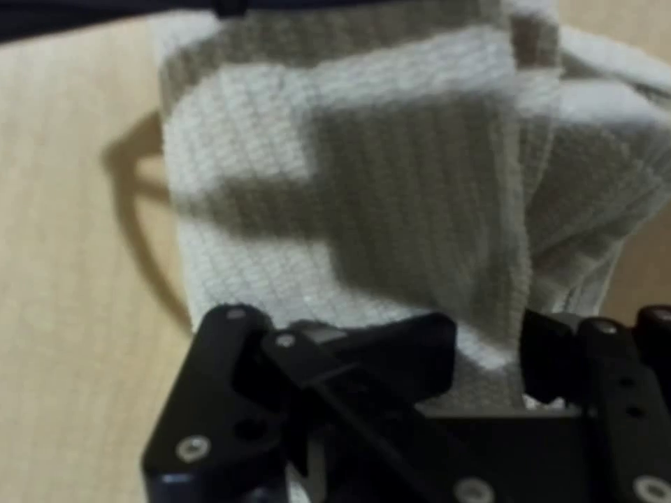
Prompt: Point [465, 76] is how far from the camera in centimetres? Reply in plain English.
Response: Estimated at 11.4 cm.

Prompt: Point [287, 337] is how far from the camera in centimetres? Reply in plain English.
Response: Estimated at 11.6 cm.

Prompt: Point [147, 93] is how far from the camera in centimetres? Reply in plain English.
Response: Estimated at 13.3 cm.

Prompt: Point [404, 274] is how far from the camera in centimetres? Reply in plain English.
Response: Estimated at 13.2 cm.

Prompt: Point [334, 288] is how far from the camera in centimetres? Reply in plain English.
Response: Estimated at 13.7 cm.

